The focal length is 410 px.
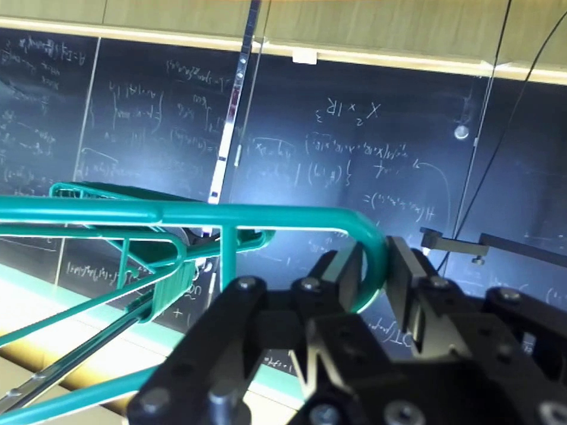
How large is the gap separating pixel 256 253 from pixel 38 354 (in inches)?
66.55

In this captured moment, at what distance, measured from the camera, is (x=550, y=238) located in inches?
63.69

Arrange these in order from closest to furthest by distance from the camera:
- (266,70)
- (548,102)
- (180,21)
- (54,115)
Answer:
(548,102)
(266,70)
(180,21)
(54,115)

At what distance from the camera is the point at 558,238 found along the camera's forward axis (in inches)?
63.29

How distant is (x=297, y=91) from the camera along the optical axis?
77.37 inches

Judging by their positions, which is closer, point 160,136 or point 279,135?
point 279,135

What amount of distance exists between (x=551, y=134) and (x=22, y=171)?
9.521 feet

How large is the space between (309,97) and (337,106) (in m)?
0.149

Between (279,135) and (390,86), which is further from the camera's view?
(279,135)

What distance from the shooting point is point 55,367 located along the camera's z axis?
1.684 feet

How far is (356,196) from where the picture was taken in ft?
6.137

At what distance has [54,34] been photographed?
251.4 centimetres

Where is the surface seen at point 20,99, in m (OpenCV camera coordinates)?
(-1.667, -0.718, 2.606)

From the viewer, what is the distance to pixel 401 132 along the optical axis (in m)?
1.806

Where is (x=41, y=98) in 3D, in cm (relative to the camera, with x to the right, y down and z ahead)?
(-149.8, -70.6, 254.7)

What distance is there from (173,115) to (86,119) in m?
0.597

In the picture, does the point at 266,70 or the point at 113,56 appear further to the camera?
the point at 113,56

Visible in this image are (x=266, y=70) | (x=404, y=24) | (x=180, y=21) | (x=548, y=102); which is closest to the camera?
(x=548, y=102)

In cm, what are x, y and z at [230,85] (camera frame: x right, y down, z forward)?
(-27.5, -65.7, 210.8)

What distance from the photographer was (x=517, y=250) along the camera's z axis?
0.926m

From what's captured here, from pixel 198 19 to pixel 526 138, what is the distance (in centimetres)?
170.8

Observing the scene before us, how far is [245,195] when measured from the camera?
2.052 m

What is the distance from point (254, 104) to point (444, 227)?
1.075m
